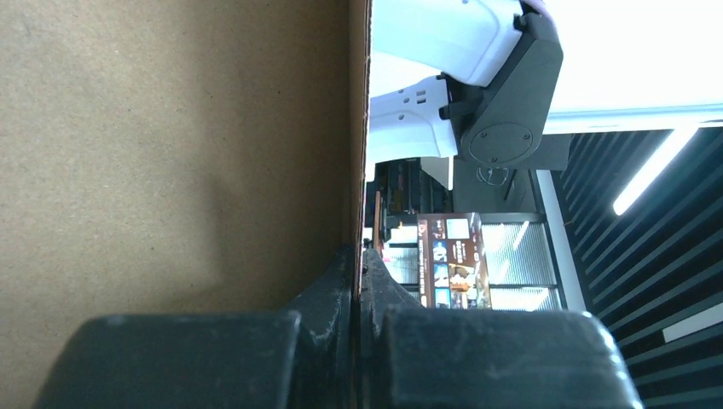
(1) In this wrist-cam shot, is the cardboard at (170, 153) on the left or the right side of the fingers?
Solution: left
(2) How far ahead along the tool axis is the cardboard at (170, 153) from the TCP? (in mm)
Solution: 9
